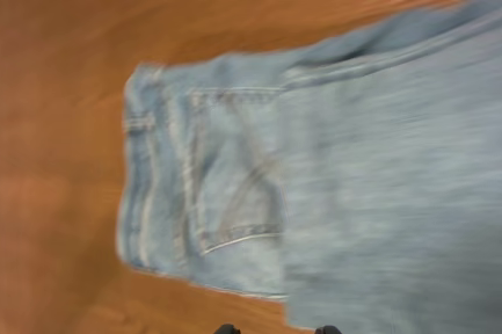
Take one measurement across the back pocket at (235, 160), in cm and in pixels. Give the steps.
Physical size: about 14.1 cm
Edge pixels: (232, 89), (240, 240)
Size in the image = sqrt((240 - 232)^2 + (240 - 89)^2) = 151 px
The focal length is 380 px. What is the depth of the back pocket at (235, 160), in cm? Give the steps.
Depth = focal length * physical size / size in the image = 380 * 14.1 / 151 = 35.5 cm
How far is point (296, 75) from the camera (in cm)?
31.3
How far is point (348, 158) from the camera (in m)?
0.288
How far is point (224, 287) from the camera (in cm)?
36.2
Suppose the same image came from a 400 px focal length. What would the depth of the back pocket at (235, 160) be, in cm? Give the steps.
Depth = focal length * physical size / size in the image = 400 * 14.1 / 151 = 37.4 cm
